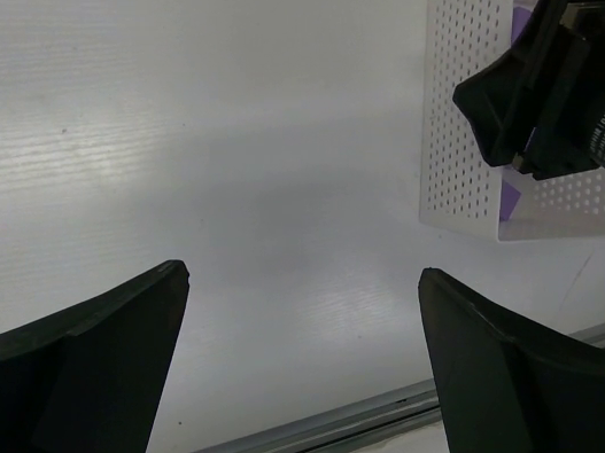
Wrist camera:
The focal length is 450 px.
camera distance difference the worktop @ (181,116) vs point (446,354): 21.0 cm
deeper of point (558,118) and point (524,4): point (524,4)
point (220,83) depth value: 33.3 cm
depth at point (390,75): 37.1 cm
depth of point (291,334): 37.7 cm
